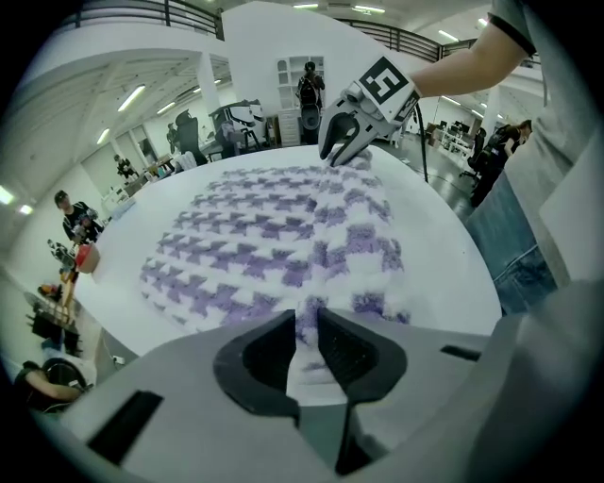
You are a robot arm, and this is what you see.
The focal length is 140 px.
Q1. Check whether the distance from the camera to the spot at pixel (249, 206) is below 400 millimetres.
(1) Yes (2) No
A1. 1

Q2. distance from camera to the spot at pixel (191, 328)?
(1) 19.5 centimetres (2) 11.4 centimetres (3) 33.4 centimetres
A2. 2

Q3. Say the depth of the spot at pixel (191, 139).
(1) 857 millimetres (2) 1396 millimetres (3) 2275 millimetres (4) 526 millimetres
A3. 2

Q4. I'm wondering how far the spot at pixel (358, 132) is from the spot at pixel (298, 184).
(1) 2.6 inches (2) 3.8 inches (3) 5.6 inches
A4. 3

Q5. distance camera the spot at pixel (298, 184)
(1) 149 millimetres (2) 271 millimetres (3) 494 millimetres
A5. 2

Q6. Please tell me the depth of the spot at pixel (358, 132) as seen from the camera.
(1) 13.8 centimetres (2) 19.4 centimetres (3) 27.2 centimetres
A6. 2

